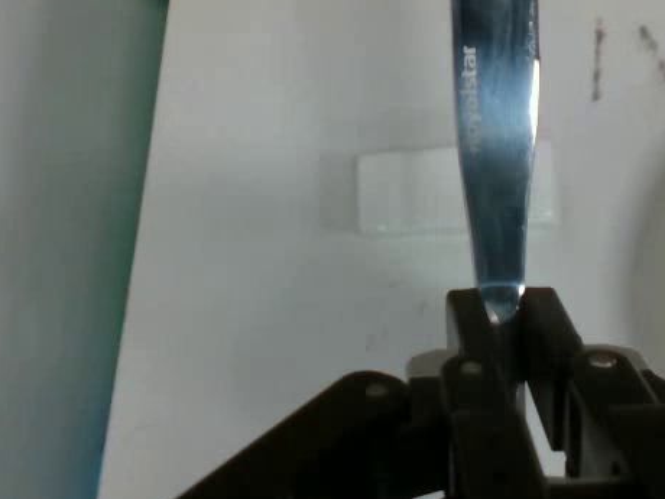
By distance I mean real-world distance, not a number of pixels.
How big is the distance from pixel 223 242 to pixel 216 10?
0.321 feet

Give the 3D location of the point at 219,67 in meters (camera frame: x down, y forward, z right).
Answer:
(-0.077, 0.370, -0.048)

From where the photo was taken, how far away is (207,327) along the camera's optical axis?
14.43 inches

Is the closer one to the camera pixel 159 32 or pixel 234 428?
pixel 234 428

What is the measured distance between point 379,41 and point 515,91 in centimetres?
17.5

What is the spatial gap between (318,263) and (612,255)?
0.113m

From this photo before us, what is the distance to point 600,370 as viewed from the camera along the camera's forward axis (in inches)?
5.75

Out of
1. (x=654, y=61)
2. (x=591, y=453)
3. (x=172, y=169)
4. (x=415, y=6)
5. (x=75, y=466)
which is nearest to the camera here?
(x=591, y=453)

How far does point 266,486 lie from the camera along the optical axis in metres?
0.118

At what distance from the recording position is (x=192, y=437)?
366 millimetres

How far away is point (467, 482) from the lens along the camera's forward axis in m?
0.107

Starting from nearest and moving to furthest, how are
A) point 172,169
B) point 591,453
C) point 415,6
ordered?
point 591,453, point 415,6, point 172,169

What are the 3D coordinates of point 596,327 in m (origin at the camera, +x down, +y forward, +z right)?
(0.028, 0.315, 0.096)

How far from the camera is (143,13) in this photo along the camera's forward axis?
1.952 feet

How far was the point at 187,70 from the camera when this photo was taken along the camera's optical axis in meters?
0.376

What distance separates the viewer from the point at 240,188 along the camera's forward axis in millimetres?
364

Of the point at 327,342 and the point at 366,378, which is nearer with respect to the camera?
the point at 366,378

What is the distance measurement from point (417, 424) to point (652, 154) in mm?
207

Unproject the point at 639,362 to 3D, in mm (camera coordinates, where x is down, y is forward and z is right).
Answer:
(20, 152, 54)

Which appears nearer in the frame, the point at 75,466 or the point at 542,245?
the point at 542,245

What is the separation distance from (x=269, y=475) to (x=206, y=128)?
0.877 ft

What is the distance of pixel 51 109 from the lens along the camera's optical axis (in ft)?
1.735

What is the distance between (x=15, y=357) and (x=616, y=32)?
0.383 meters
